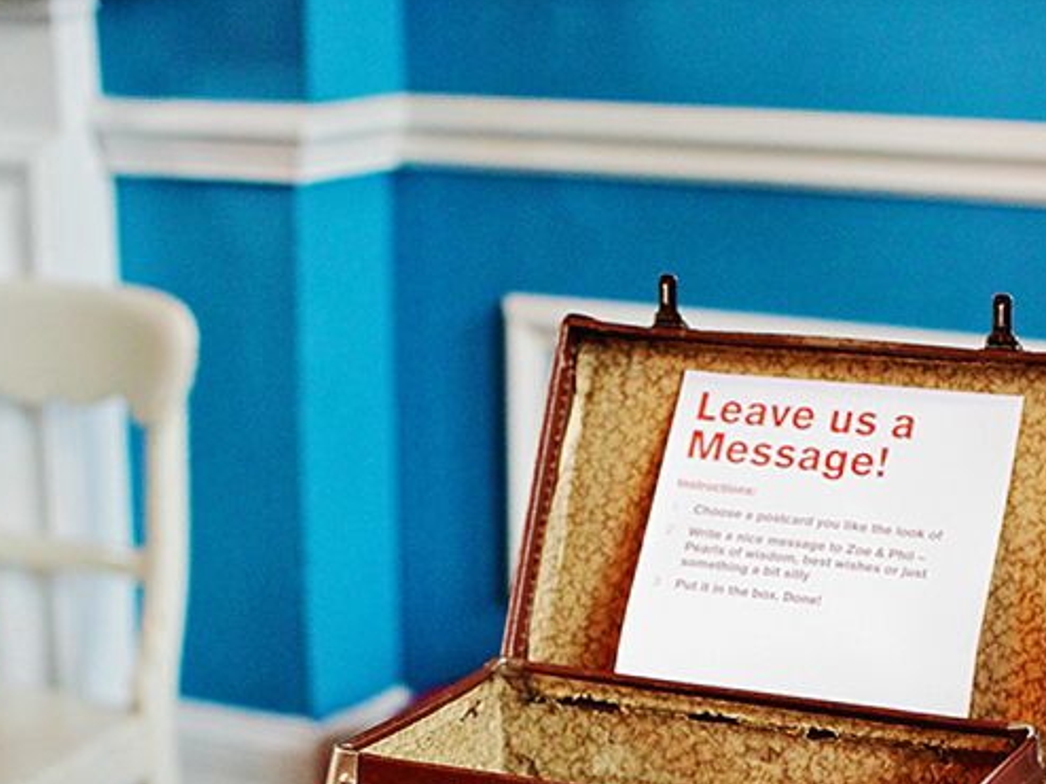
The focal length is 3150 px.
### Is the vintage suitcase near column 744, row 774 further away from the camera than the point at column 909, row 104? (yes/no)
no

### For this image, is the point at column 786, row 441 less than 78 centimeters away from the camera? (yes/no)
no

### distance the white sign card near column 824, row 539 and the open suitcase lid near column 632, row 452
Estimated: 146 millimeters.

